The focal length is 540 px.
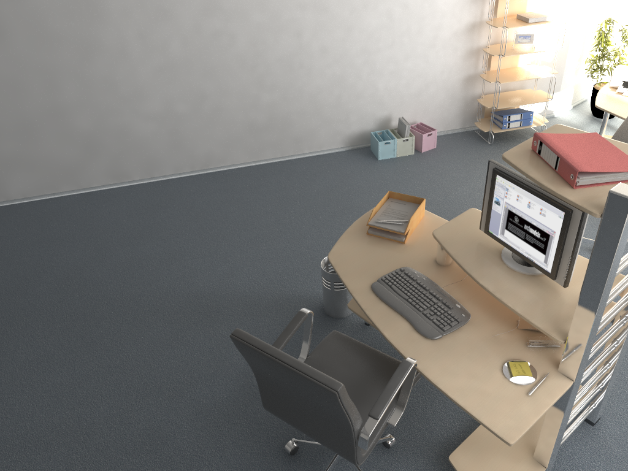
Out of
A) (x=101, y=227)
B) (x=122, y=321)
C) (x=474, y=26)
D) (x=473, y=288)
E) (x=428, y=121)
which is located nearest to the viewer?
(x=473, y=288)

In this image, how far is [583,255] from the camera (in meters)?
3.91

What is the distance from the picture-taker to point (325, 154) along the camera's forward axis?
5.50 m

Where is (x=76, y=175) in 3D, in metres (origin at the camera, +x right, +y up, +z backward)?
(-2.22, 0.56, -5.08)

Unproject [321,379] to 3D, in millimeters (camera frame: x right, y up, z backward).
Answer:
(24, -480, -1814)

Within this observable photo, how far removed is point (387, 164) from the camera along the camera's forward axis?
5.24 meters

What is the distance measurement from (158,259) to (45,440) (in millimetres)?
1592

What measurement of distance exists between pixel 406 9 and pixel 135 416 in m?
4.03

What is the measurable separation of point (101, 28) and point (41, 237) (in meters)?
1.80

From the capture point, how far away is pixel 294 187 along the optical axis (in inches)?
196

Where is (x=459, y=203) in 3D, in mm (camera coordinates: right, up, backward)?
(1222, 266, -4582)

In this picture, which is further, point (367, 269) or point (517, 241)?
point (367, 269)

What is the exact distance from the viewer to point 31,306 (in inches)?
151

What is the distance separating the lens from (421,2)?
4.91m

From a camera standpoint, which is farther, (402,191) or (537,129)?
(537,129)

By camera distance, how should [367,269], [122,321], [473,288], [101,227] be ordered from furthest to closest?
[101,227], [122,321], [367,269], [473,288]

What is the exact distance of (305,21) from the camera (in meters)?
4.78

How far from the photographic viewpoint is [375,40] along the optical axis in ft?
16.4

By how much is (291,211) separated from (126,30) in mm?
2020

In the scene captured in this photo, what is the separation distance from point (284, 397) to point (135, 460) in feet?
3.64

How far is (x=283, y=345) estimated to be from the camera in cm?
236

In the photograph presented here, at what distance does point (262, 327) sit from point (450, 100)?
3.29m

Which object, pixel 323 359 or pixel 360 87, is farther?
pixel 360 87
